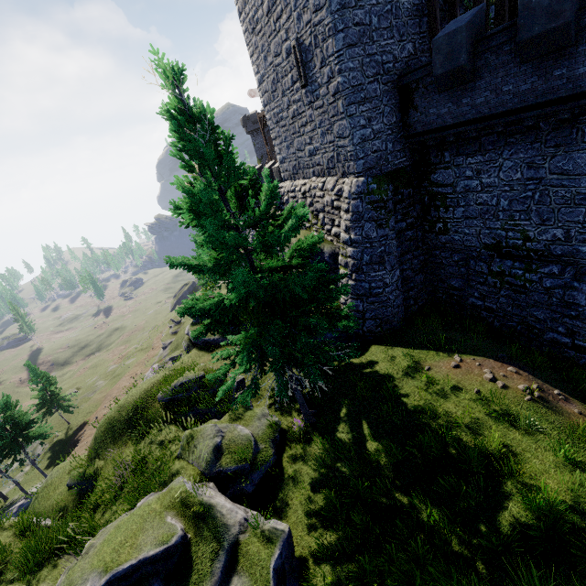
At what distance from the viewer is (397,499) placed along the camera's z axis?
8539 mm

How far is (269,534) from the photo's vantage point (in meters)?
8.23

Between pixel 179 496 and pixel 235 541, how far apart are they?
2101 millimetres

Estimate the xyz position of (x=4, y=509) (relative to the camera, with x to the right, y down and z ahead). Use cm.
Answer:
(-2758, 2067, 2797)

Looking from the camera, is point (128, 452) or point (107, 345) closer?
point (128, 452)

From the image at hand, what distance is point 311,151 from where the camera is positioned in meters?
17.4

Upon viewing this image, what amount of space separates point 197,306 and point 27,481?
41.8 meters

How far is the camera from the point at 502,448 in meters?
8.61

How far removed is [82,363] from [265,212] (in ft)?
291

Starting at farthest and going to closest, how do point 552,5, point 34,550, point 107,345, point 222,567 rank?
point 107,345 → point 34,550 → point 552,5 → point 222,567

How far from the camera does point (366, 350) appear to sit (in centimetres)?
1491

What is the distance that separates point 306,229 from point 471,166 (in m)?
9.80

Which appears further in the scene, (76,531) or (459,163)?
(459,163)

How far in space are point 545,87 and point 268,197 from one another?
10.0 metres

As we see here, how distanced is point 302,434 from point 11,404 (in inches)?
1346

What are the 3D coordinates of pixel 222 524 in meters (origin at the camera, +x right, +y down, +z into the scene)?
(-1.98, 6.46, 8.19)

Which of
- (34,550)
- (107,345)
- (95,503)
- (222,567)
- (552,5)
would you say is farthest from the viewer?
(107,345)

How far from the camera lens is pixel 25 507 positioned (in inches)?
1025

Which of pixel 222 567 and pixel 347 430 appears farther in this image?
pixel 347 430

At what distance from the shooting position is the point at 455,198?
565 inches

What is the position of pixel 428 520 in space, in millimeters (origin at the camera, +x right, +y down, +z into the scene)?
(3597, 6061, 7805)

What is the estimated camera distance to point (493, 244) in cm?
1377

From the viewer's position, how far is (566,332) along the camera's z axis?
39.1 feet
